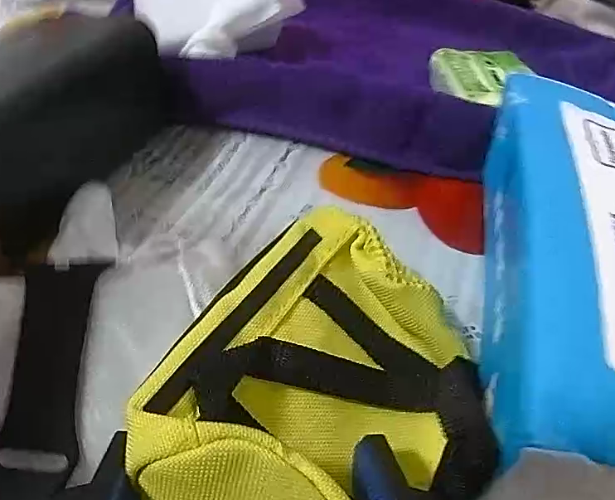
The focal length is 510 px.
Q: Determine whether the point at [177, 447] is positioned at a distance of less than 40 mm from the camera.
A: no
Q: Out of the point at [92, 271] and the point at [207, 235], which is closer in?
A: point at [92, 271]
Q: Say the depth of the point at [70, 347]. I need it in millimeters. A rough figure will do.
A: 129
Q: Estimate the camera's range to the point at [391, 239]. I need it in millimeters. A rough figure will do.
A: 197
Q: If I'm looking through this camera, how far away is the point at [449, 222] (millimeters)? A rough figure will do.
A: 206
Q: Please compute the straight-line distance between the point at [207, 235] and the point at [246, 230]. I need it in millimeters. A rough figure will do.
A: 15
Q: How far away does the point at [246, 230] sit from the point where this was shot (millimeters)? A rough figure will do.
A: 197
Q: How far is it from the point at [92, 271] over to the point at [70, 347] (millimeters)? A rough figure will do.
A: 25
